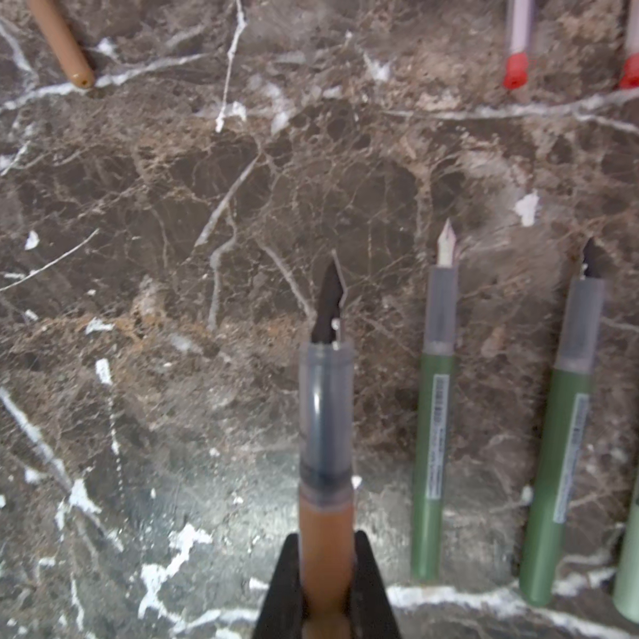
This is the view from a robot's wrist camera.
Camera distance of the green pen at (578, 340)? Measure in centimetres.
~12.5 cm.
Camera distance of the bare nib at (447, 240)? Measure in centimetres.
~13.1 cm.
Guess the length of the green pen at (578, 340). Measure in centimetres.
~11.8 cm.
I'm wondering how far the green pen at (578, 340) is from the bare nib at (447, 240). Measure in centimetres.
~5.6 cm.
